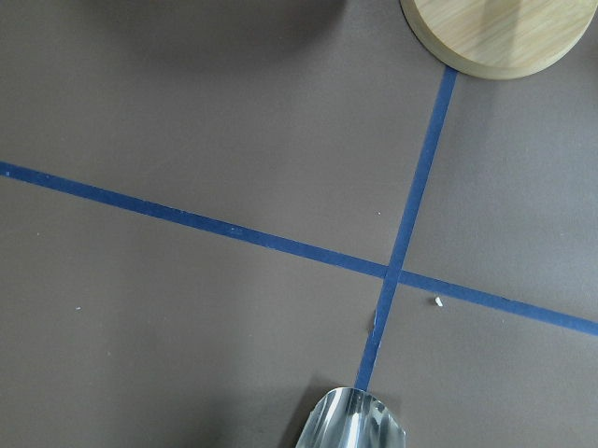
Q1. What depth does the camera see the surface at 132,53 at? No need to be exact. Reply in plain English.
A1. I'd say 31 cm.

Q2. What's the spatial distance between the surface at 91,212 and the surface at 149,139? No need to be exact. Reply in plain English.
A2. About 7 cm, straight-line.

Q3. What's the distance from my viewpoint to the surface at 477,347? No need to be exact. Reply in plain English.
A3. Depth: 32 cm.

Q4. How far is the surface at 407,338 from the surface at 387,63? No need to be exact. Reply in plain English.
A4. I get 20 cm.

